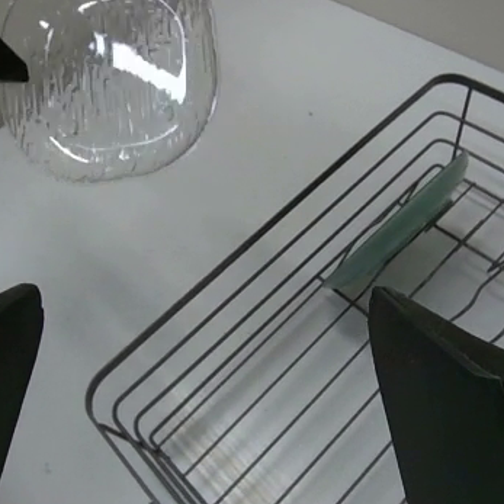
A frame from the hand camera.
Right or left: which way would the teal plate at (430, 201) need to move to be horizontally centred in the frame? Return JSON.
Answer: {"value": "left"}
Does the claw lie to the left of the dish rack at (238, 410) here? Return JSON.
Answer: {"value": true}
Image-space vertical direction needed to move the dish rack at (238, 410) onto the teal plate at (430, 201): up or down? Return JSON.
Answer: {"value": "up"}
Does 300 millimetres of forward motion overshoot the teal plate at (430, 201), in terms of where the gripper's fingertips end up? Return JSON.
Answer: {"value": true}
